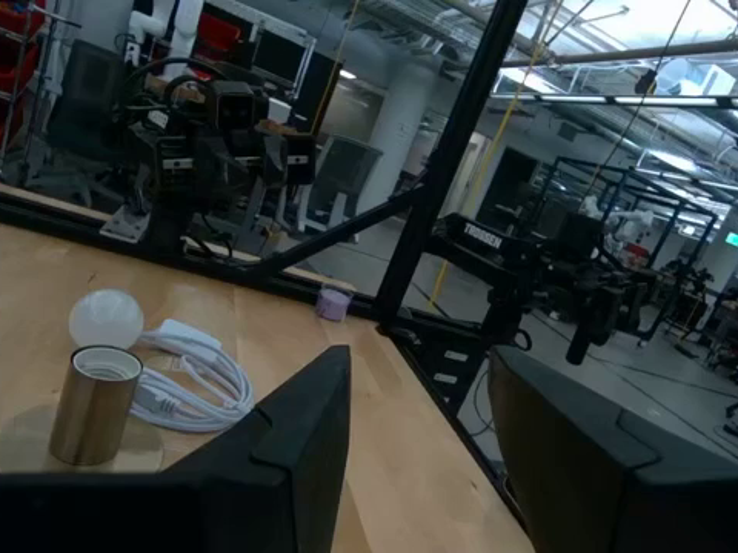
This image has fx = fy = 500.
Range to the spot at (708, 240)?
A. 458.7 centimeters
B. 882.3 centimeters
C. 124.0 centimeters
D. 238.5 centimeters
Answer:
A
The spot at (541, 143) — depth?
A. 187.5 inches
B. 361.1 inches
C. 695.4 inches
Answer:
A
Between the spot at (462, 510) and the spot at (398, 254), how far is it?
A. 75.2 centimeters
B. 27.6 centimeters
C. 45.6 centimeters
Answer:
C
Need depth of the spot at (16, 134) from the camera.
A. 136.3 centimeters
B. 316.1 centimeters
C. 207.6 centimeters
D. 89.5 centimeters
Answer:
B
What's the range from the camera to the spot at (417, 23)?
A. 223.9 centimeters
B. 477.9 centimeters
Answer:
B
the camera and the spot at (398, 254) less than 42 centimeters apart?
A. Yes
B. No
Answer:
B
